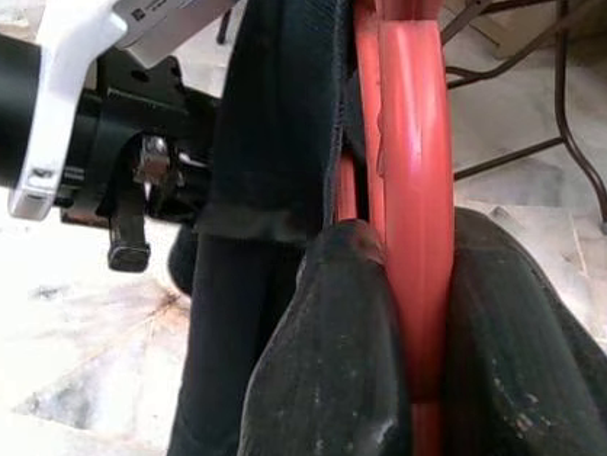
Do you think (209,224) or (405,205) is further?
(209,224)

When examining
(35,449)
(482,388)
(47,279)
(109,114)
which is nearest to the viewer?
(482,388)

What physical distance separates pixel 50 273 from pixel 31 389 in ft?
0.700

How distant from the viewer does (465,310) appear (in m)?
0.066

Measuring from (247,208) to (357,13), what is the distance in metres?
0.088

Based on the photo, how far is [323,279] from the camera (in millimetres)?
71

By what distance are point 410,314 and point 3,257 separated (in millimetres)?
1091

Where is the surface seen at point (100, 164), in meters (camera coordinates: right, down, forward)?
(-0.062, -0.019, 0.178)

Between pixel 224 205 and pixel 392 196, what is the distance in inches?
4.53

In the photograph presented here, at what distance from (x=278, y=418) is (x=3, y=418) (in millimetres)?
933

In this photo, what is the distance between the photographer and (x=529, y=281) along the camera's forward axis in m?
0.068

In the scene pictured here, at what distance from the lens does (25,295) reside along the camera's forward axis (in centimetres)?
97.5

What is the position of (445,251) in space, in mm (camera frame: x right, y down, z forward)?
(17, 3, 71)

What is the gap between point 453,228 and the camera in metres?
0.072

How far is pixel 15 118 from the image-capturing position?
0.166 meters

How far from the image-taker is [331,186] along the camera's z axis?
0.116 meters

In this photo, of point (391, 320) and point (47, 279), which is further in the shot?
point (47, 279)

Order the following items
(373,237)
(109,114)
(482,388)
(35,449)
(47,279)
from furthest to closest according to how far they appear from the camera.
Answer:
(47,279)
(35,449)
(109,114)
(373,237)
(482,388)

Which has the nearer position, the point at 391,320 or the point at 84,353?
the point at 391,320

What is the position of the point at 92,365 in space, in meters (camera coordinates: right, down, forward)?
(-0.331, 0.215, 0.911)

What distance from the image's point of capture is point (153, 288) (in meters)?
1.012

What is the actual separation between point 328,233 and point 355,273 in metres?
0.013

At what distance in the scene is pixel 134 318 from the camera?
0.970 meters
